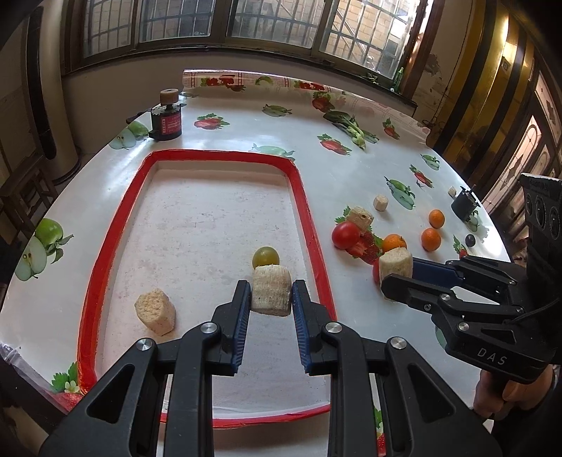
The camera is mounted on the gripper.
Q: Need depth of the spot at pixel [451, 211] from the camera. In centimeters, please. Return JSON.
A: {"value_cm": 39.0}
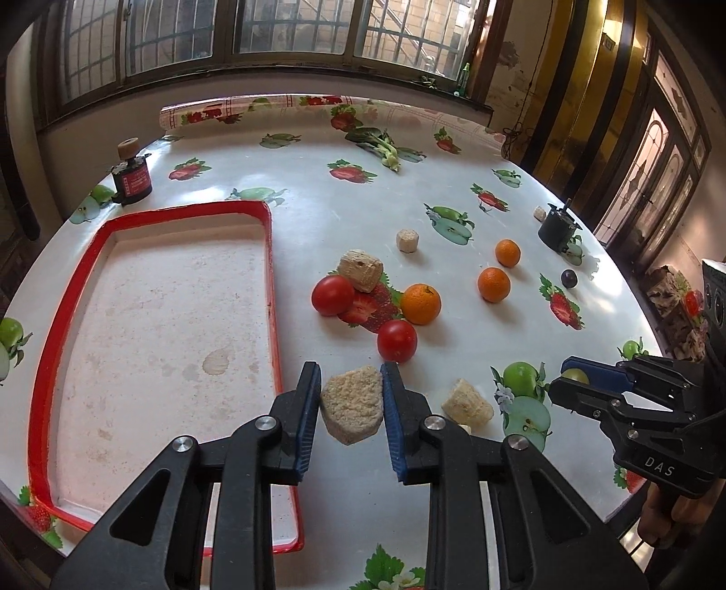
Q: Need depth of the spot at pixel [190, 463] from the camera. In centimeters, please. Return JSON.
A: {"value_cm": 5.7}
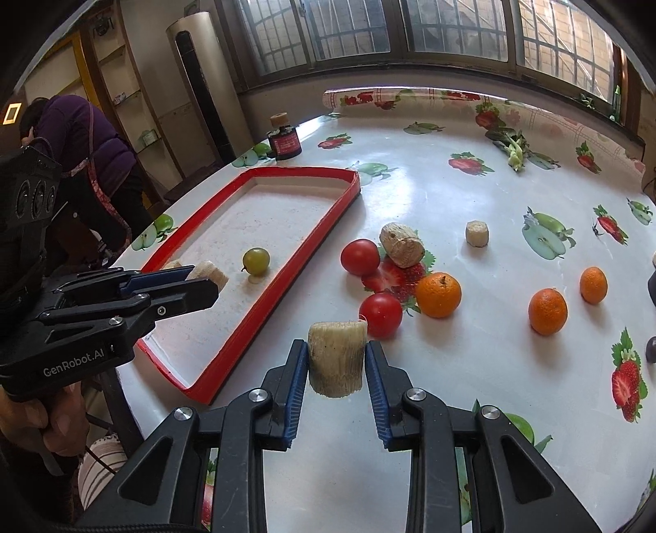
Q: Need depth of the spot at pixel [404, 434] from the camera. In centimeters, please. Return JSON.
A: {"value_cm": 6.6}
